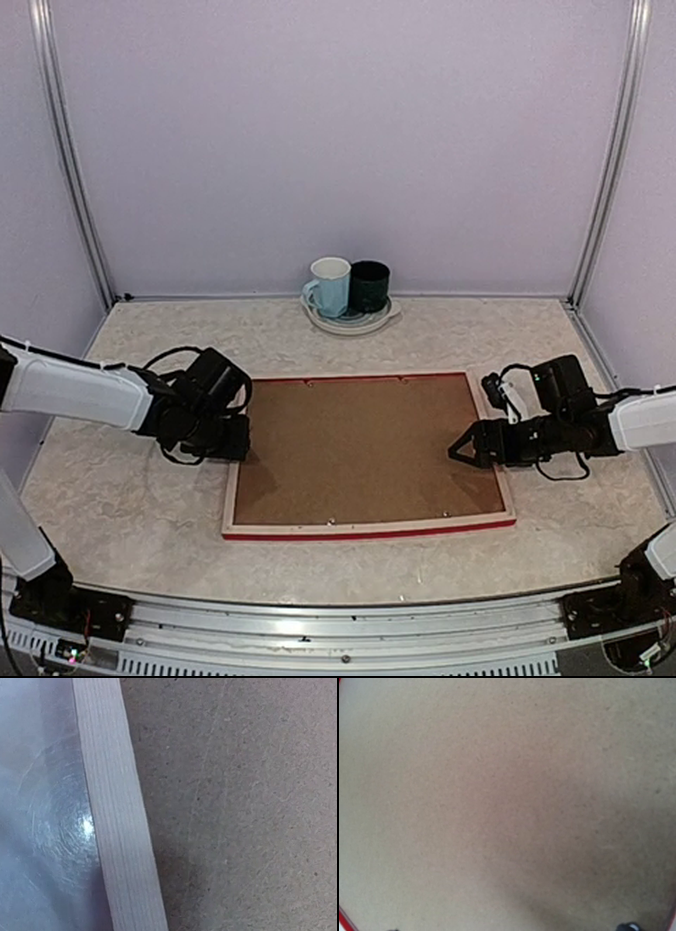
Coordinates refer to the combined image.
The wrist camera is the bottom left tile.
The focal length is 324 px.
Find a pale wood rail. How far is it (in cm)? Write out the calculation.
Location: (123, 854)
Edges: (98, 850), (150, 840)
Size in the image = √((150 − 98)² + (850 − 840)²) = 53 px
True size ≈ 1.8 cm
Depth = focal length × true size ÷ size in the image = 324 × 1.8 ÷ 53 = 11.0 cm
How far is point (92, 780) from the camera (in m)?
0.107
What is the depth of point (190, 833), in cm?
11.2
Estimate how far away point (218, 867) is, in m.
0.111
